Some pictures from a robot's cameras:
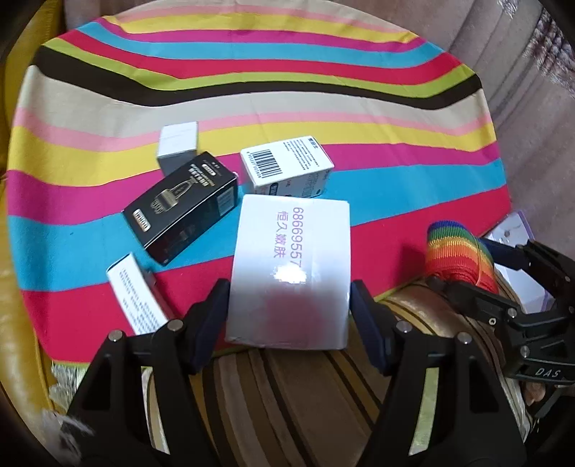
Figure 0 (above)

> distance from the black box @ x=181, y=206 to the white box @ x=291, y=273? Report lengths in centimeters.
8.3 centimetres
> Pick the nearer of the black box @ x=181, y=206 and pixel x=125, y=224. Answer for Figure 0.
the black box @ x=181, y=206
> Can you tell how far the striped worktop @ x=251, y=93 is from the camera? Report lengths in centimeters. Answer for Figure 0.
27.5 centimetres
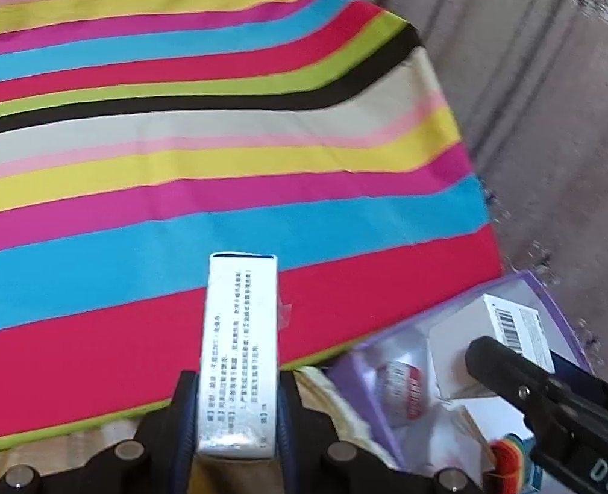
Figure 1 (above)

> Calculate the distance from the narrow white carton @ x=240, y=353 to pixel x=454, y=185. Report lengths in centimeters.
40.2 centimetres
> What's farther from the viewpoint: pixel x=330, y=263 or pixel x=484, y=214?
pixel x=484, y=214
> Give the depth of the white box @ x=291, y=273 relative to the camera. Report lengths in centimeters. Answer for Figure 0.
11.3 centimetres
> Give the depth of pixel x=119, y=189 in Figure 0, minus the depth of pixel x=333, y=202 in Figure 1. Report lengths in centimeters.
-17.4 centimetres
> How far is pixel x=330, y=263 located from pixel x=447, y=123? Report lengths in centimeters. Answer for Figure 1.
27.6 centimetres
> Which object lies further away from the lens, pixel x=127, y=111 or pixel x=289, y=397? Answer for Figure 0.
pixel x=127, y=111
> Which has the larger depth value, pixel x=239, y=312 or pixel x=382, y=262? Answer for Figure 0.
pixel x=382, y=262
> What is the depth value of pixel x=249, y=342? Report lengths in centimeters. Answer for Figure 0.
9.9 centimetres
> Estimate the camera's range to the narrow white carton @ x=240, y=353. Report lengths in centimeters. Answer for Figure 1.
10.9 centimetres
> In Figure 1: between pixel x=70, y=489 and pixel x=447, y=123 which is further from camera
pixel x=447, y=123
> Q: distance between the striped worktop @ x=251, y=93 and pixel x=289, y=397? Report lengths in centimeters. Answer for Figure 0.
34.1 centimetres
